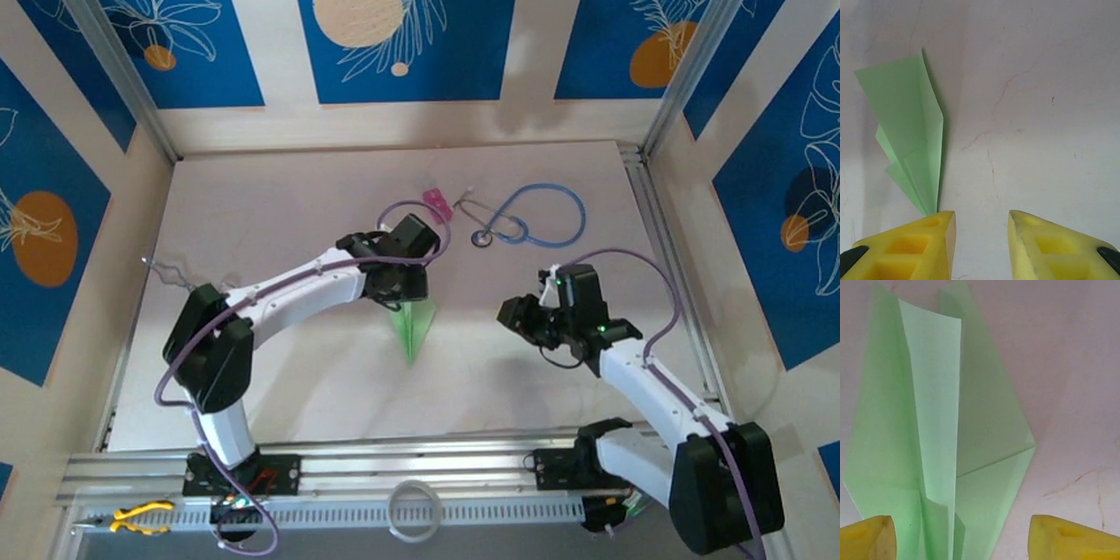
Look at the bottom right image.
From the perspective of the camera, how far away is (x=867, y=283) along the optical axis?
173mm

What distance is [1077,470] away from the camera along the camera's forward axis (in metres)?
0.211

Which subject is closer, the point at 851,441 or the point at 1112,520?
the point at 851,441

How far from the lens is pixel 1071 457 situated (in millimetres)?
209

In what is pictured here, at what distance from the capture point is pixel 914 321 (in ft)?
0.590

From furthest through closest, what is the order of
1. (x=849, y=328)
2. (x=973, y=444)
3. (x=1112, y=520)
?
(x=1112, y=520), (x=973, y=444), (x=849, y=328)

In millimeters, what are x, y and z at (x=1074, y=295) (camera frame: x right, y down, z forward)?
(55, -72, 200)

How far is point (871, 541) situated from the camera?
75 mm

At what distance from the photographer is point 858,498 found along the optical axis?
0.183 metres

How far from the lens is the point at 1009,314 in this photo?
192 millimetres

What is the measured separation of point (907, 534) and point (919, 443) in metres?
0.052

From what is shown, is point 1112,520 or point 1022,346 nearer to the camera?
point 1022,346

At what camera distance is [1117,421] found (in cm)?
21.3

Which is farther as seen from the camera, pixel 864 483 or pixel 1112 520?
pixel 1112 520

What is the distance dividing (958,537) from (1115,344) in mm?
147

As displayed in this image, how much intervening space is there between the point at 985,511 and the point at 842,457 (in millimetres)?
86

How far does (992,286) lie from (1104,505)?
0.486 ft

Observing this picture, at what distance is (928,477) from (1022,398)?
70mm

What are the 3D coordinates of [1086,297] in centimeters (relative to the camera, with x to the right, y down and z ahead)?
(6.2, -7.2, 20.1)

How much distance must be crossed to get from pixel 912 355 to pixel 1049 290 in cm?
8.7

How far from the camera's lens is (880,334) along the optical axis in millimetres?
178

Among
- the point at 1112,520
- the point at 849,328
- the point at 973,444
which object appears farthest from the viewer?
the point at 1112,520

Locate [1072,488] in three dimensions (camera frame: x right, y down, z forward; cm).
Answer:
(5.5, 4.1, 21.1)
